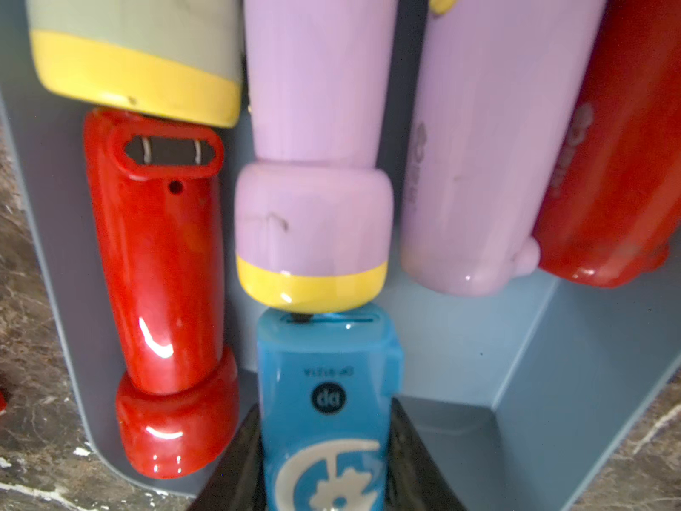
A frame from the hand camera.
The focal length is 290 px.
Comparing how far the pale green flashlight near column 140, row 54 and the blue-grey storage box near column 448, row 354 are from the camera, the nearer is the pale green flashlight.
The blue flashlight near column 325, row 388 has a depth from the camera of 2.7 in.
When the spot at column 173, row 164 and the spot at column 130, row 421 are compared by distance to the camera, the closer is the spot at column 173, row 164.
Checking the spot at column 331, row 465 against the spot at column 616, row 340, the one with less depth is the spot at column 331, row 465.
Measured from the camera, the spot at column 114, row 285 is 3.3 in away.
